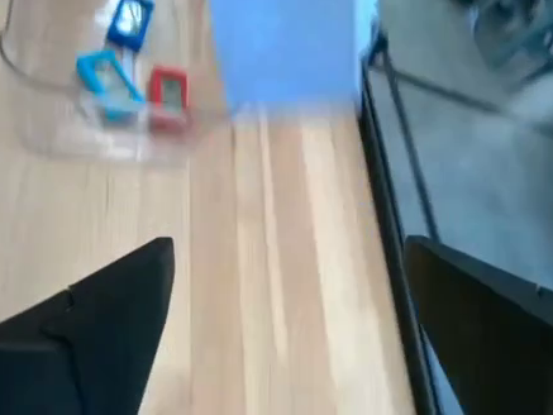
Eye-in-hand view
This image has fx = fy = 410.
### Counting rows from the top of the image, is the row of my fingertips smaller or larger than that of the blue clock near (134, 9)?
larger

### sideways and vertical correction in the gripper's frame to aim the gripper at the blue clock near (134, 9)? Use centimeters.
left by 13.6 cm, then up by 7.8 cm

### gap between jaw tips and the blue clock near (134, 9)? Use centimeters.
39.8 cm

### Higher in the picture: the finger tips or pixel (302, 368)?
the finger tips

